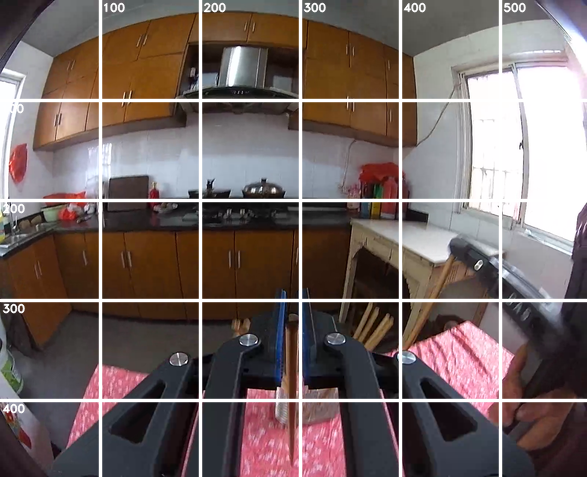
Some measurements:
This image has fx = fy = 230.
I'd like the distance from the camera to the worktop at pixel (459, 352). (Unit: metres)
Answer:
Approximately 0.49m
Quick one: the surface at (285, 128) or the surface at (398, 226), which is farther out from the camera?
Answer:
The surface at (285, 128)
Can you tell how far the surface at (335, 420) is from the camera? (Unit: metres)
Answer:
Approximately 0.34m
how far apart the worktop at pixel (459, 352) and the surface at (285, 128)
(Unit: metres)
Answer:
Approximately 1.92m
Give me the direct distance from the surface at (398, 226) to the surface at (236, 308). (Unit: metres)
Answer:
Approximately 1.23m
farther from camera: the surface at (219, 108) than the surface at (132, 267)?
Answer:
Yes
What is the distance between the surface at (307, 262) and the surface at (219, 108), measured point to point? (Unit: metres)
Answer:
Approximately 1.35m
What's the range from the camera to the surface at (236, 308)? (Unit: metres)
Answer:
Approximately 1.51m
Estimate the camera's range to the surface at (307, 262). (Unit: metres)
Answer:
Approximately 1.53m
